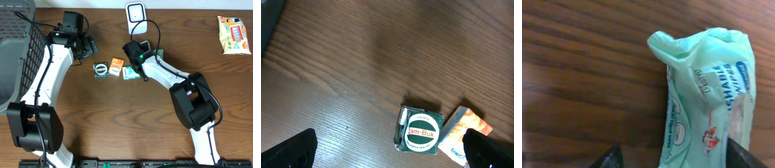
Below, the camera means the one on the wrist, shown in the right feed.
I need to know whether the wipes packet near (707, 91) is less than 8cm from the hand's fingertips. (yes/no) yes
